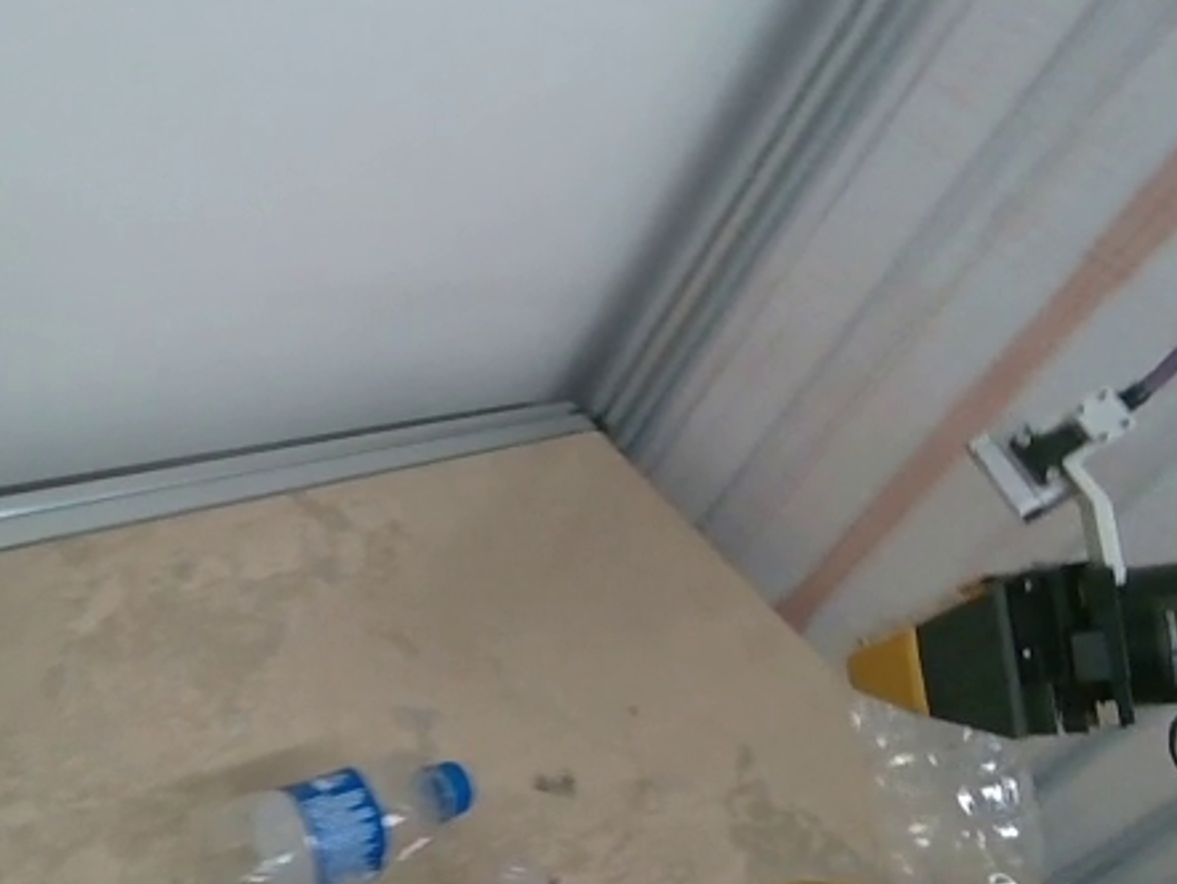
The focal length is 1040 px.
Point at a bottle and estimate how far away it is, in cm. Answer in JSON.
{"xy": [275, 848], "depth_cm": 47.4}
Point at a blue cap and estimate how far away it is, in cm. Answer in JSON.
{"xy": [446, 776], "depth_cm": 55.8}
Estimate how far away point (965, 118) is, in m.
0.745
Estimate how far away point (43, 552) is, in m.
0.606
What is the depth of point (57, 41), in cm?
50.5
